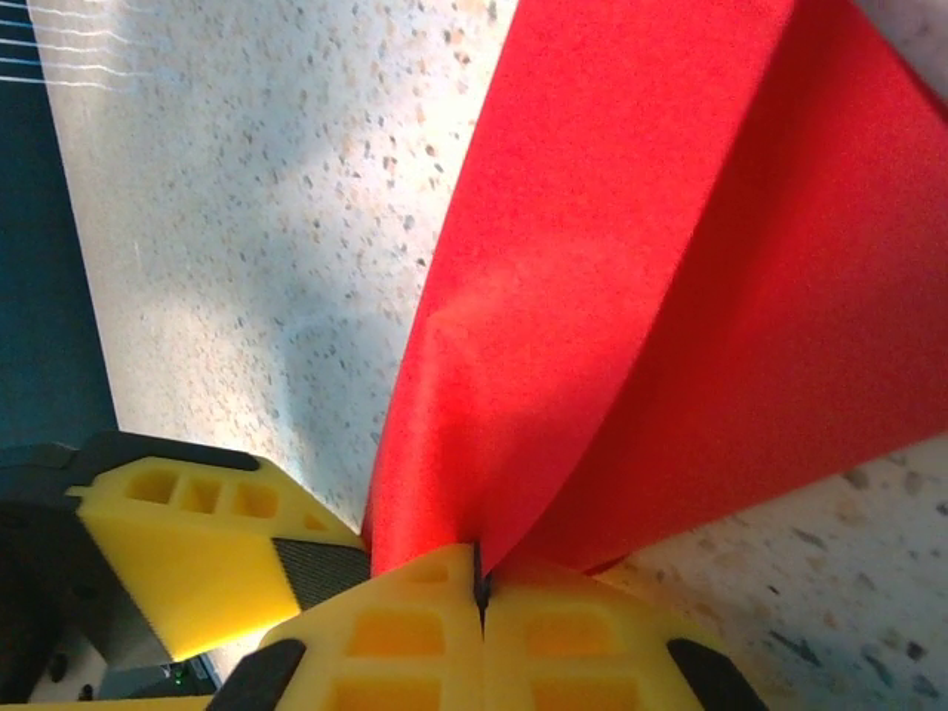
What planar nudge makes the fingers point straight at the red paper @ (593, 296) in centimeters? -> right 1.3; up 4.8
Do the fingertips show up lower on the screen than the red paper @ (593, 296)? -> yes
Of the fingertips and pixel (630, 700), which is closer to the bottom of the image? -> pixel (630, 700)
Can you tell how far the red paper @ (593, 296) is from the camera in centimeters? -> 7.0
